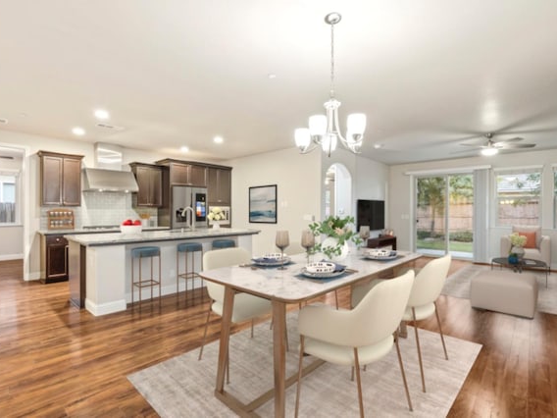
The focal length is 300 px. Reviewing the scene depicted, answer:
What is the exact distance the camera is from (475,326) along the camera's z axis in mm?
3398

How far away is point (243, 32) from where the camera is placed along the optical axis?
226 centimetres

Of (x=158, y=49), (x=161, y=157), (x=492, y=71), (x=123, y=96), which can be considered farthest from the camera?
(x=161, y=157)

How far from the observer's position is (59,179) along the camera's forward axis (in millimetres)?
5342

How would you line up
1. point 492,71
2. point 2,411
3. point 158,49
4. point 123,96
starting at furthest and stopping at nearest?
point 123,96 → point 492,71 → point 158,49 → point 2,411

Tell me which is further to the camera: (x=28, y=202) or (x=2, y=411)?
(x=28, y=202)

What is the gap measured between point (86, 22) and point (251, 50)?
3.97 feet

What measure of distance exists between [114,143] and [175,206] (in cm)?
172

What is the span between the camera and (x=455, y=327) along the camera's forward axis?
11.0ft

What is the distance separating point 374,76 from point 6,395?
13.0 ft

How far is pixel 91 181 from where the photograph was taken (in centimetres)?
549

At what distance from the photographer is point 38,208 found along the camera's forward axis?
210 inches

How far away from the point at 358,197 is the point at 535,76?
4468mm

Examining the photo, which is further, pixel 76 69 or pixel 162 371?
pixel 76 69

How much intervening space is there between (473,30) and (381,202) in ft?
20.7

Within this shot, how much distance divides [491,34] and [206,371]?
3365mm

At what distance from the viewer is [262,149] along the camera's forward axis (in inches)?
260

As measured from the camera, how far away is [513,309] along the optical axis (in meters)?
3.70

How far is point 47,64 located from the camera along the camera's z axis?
8.81 ft

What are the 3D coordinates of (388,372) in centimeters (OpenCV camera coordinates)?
(85, 127, 238)

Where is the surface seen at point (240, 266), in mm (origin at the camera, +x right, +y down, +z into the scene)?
(-297, 444, 2329)

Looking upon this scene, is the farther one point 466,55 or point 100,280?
point 100,280

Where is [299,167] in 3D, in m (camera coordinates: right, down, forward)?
(0.43, -0.87, 6.27)
